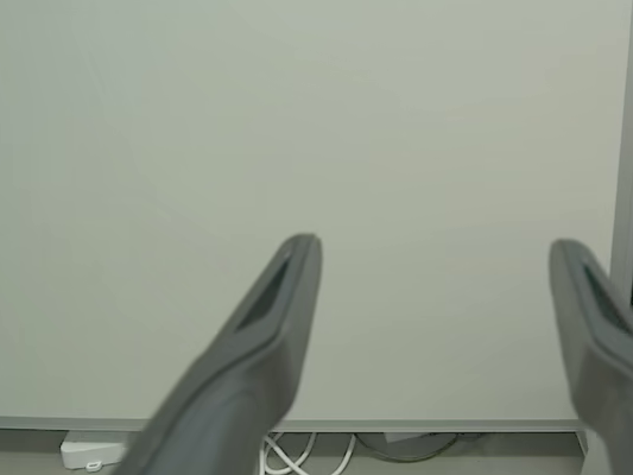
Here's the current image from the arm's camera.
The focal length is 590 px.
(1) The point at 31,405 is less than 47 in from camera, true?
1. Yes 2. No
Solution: 1.
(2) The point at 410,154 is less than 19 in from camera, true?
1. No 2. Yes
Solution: 1.
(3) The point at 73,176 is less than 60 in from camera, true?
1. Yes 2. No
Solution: 1.
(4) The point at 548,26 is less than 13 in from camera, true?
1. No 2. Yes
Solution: 1.
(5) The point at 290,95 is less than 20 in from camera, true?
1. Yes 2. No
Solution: 2.
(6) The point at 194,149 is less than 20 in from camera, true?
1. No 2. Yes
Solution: 1.
